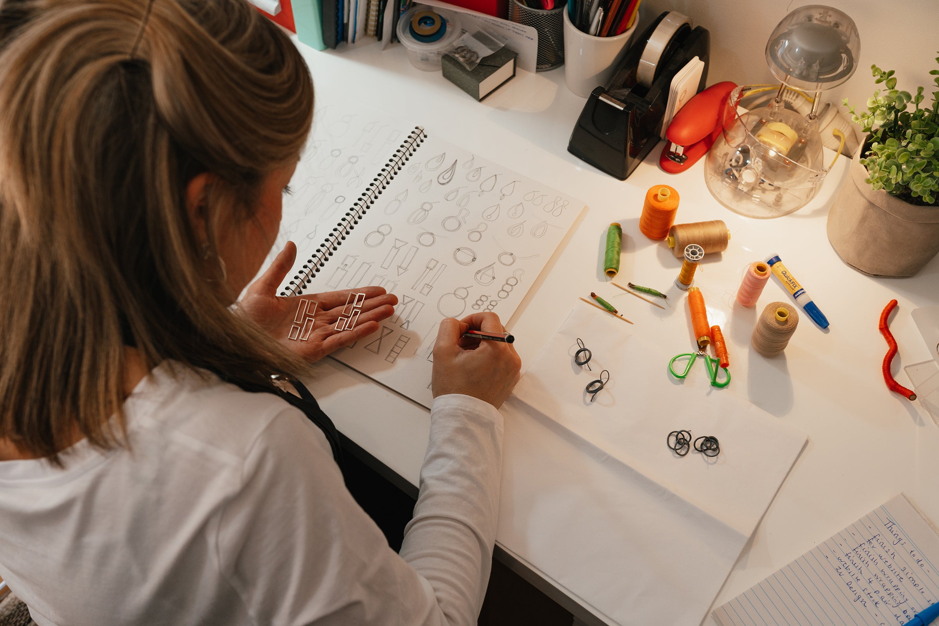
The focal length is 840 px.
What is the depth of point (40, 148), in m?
0.54
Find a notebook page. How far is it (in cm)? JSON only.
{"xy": [444, 255], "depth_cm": 92.6}
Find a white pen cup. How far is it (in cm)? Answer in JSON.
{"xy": [592, 56], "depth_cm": 99.9}
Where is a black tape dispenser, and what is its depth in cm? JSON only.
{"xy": [637, 96], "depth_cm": 95.2}
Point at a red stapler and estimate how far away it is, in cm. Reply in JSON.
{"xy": [695, 128], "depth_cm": 96.3}
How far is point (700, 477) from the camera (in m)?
0.77
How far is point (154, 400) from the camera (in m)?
0.60
